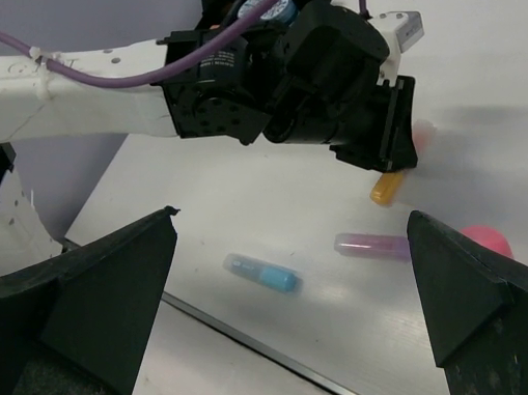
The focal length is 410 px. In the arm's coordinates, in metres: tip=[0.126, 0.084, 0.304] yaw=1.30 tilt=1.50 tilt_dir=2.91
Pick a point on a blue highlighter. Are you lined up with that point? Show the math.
Blue highlighter: at (279, 279)
Going straight down, the gripper lands at: (472, 357)
Gap right in the picture ≈ -0.196 m
Gap up in the picture ≈ 0.099 m
Picture right, in the arm's axes = (cos(yaw), sin(yaw)) = (cos(1.30), sin(1.30)) = (0.267, 0.964)
Picture up, in the arm's axes = (-sin(yaw), cos(yaw)) = (-0.964, 0.267)
Move = gap right × picture right + gap up × picture up = -0.196 × (0.267, 0.964) + 0.099 × (-0.964, 0.267) = (-0.148, -0.163) m
Target = tip + move = (0.126, 0.084) + (-0.148, -0.163) = (-0.022, -0.079) m
Length of the move = √((-0.148)² + (-0.163)²) = 0.220 m
Lined up (within 0.02 m)? 0.220 ≥ 0.02, so no
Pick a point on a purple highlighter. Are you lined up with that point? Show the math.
Purple highlighter: at (349, 244)
Going straight down, the gripper lands at: (472, 357)
Gap right in the picture ≈ -0.107 m
Gap up in the picture ≈ 0.127 m
Picture right, in the arm's axes = (cos(yaw), sin(yaw)) = (cos(1.30), sin(1.30)) = (0.267, 0.964)
Picture up, in the arm's axes = (-sin(yaw), cos(yaw)) = (-0.964, 0.267)
Move = gap right × picture right + gap up × picture up = -0.107 × (0.267, 0.964) + 0.127 × (-0.964, 0.267) = (-0.151, -0.069) m
Target = tip + move = (0.126, 0.084) + (-0.151, -0.069) = (-0.025, 0.015) m
Length of the move = √((-0.151)² + (-0.069)²) = 0.166 m
Lined up (within 0.02 m)? 0.166 ≥ 0.02, so no
